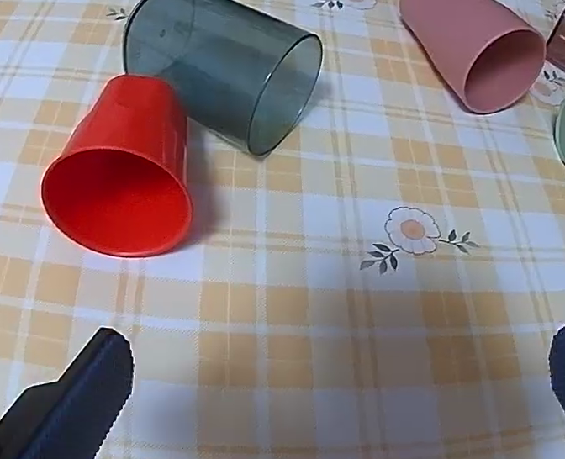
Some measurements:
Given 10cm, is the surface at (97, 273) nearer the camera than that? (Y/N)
N
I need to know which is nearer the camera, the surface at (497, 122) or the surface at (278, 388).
the surface at (278, 388)
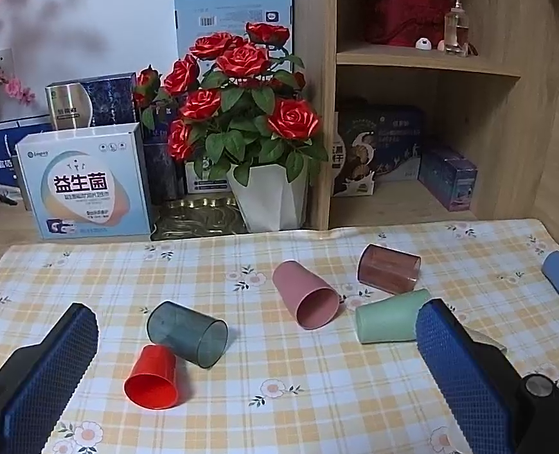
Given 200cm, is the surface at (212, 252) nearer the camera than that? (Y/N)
Y
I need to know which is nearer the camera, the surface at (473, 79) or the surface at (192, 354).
the surface at (192, 354)
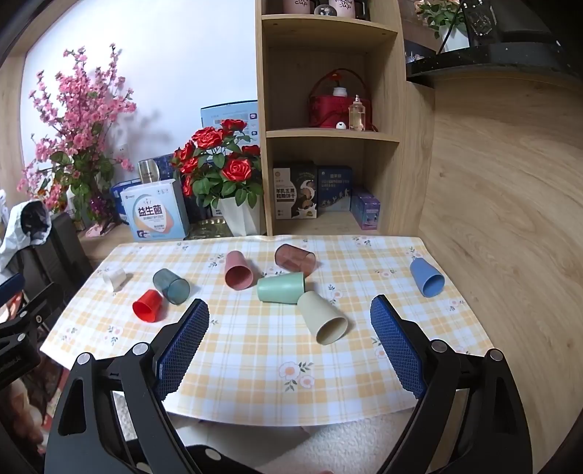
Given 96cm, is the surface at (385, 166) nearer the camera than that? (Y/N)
Y
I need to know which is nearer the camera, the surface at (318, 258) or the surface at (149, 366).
the surface at (149, 366)
